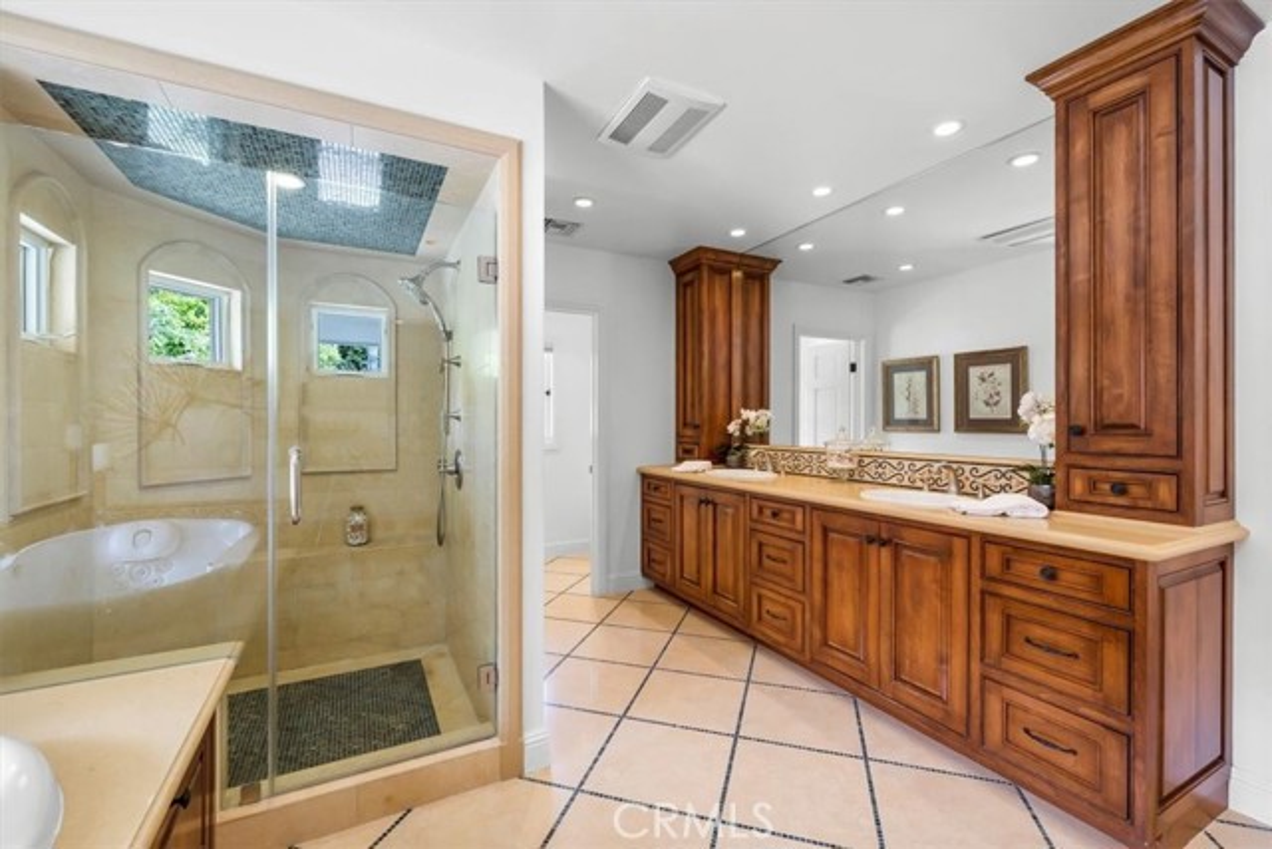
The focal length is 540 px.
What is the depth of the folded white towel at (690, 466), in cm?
371.3
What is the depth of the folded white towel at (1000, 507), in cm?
190.9
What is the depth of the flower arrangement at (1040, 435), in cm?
207.8
